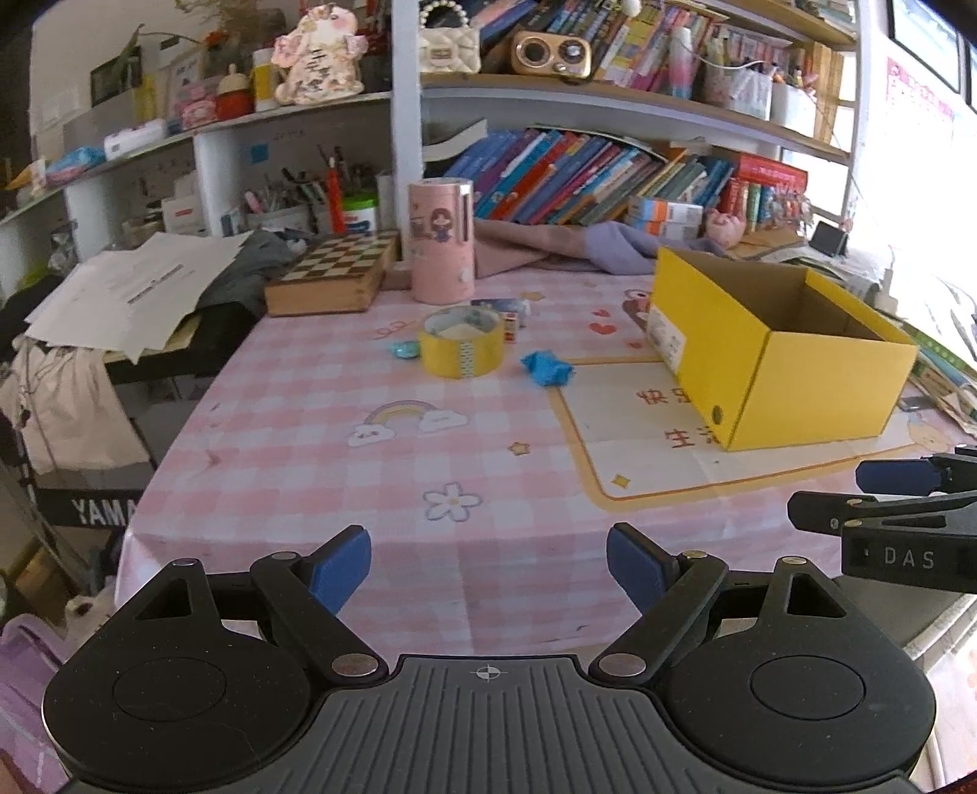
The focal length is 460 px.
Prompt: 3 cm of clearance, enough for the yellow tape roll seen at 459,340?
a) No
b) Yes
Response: a) No

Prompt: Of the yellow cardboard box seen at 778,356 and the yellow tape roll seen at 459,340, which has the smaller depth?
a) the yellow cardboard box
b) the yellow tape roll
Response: a) the yellow cardboard box

